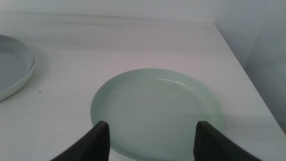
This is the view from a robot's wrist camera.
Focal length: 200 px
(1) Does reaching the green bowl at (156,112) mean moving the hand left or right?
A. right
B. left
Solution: A
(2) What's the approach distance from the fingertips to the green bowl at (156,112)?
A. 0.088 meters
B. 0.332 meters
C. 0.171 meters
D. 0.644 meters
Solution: C
